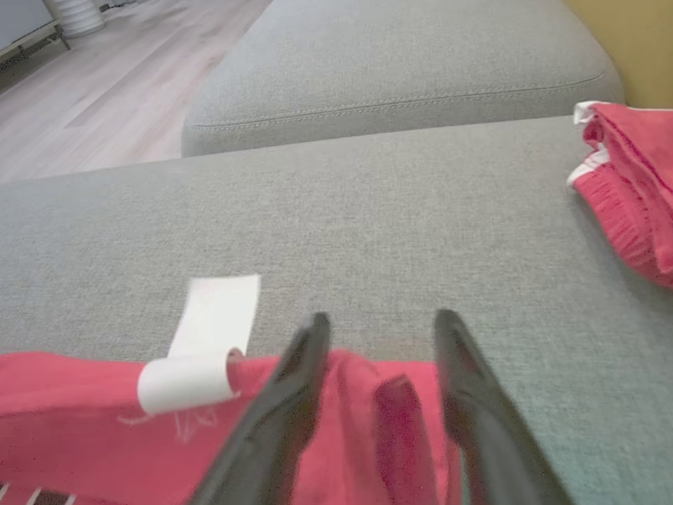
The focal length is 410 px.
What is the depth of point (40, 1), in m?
2.20
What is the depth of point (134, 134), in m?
1.36
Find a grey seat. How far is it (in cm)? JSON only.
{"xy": [403, 42], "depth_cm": 50.4}
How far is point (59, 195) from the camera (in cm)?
33.5
